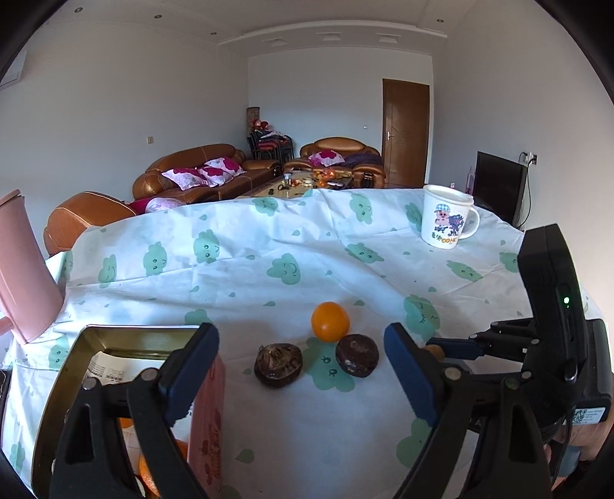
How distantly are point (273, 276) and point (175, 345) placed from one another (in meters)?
0.16

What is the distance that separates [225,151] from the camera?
3.15m

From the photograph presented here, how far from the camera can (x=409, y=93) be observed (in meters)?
3.04

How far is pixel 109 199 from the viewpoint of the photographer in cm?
93.9

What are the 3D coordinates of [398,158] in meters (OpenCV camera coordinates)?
(1.793, -1.901, 3.708)

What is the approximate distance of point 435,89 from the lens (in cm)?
274.9

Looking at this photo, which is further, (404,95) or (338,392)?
(404,95)

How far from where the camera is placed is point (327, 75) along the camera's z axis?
3.24 m

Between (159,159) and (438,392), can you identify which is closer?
(438,392)

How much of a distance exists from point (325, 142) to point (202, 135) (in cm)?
201.4

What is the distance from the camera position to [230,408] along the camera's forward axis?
0.15 meters

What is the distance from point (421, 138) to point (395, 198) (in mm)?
4144

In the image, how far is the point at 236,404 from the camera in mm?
156

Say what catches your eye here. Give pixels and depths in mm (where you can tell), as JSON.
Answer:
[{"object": "white cartoon mug", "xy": [445, 217], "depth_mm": 332}, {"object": "open pink tin box", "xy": [100, 342]}, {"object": "pink kettle", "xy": [23, 269]}]

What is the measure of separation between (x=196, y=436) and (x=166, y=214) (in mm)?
368

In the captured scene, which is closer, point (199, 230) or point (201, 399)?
point (201, 399)

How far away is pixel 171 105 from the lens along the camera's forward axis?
2.23m

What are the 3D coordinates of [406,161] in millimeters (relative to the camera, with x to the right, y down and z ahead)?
(1946, -1858, 3689)
